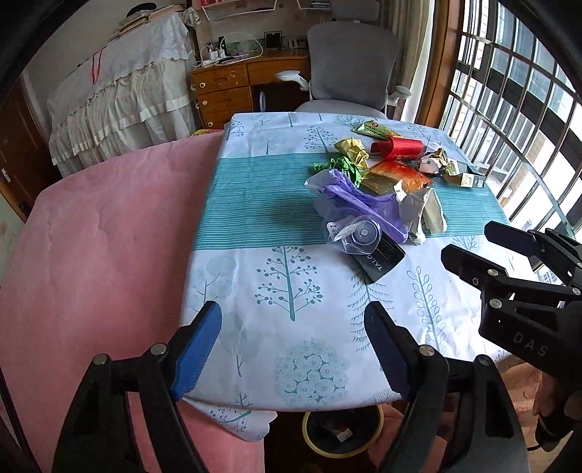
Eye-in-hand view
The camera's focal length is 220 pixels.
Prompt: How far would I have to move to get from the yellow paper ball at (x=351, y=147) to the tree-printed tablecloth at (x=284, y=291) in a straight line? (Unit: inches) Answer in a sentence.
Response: Taking depth into account, the yellow paper ball at (x=351, y=147) and the tree-printed tablecloth at (x=284, y=291) are 11.5 in apart.

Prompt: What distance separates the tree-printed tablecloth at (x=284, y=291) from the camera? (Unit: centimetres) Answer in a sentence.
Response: Measured from the camera, the tree-printed tablecloth at (x=284, y=291) is 27.8 cm away.

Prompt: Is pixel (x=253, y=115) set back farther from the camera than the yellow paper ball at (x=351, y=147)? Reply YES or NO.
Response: YES

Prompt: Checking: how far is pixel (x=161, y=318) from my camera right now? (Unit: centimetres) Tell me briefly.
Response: In camera coordinates, pixel (x=161, y=318) has a depth of 39.2 cm.

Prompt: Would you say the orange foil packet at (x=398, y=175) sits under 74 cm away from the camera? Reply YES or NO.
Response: YES

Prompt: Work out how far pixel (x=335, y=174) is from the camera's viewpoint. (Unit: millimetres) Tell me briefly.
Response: The distance from the camera to pixel (x=335, y=174) is 303 mm.

